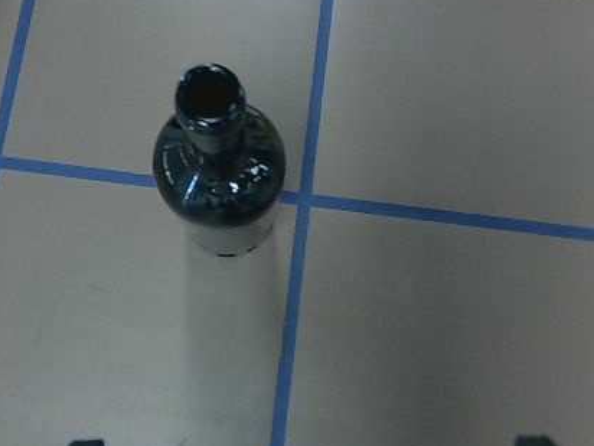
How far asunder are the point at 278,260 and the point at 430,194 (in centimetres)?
12.6

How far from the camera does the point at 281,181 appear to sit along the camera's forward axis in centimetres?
35.6

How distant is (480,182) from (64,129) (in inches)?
12.69

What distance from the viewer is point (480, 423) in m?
0.486

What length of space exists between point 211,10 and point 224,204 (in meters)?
0.253

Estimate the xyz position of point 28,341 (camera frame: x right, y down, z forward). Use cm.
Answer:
(-19.4, 8.5, 47.2)

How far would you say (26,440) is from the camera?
0.460 meters

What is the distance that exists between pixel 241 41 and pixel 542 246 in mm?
280

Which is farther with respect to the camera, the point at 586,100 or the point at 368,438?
the point at 586,100

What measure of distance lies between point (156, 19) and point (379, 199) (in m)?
0.227

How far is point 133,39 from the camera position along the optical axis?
520 mm

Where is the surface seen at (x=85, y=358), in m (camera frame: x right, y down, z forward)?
(-0.152, 0.097, 0.473)

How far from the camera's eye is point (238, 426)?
0.473 meters

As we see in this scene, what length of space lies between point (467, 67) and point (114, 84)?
0.915 ft

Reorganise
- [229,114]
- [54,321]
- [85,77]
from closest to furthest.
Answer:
[229,114] < [54,321] < [85,77]

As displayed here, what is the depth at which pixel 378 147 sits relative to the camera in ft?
1.701

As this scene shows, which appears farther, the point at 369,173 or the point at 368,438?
the point at 369,173

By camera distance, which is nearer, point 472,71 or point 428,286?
point 428,286

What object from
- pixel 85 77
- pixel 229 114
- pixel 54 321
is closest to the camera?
pixel 229 114

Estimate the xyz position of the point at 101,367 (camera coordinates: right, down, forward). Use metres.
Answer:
(-0.140, 0.103, 0.473)

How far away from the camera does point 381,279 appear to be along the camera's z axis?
0.500 meters

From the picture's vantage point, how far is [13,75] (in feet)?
1.664

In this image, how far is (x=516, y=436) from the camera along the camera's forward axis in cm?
48.9
